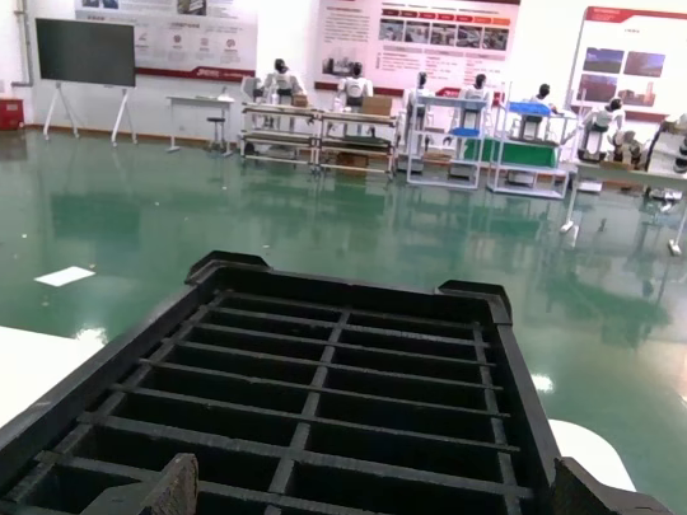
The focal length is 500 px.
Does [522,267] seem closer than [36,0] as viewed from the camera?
Yes

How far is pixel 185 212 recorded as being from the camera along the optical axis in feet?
13.17

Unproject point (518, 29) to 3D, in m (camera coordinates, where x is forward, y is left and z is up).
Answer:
(5.744, -2.036, 2.653)

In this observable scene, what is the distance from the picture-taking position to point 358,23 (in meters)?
6.00

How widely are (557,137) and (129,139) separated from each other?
17.842 ft

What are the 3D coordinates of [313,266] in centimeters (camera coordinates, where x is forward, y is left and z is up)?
(316.7, 18.9, -5.6)

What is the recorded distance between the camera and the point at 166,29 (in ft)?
20.29

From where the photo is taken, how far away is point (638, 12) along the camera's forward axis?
549.2 centimetres

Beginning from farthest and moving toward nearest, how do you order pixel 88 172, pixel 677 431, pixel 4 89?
pixel 4 89, pixel 88 172, pixel 677 431

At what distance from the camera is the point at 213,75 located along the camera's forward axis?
631.5cm

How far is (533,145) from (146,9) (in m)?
4.96

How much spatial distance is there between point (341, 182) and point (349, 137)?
2.149ft

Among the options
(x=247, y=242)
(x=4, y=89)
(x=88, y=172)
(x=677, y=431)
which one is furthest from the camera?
(x=4, y=89)

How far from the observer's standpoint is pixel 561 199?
5.77m

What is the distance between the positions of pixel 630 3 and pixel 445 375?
21.736 ft

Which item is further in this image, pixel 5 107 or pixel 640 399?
pixel 5 107

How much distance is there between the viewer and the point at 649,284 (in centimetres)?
346.1

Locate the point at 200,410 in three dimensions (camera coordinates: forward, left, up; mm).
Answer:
(370, 106, -113)

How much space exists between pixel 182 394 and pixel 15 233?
347.3 cm

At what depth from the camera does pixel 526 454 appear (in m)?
0.33

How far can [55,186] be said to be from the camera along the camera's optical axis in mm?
4406

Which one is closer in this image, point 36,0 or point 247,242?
point 247,242

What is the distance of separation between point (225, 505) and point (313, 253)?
121.49 inches
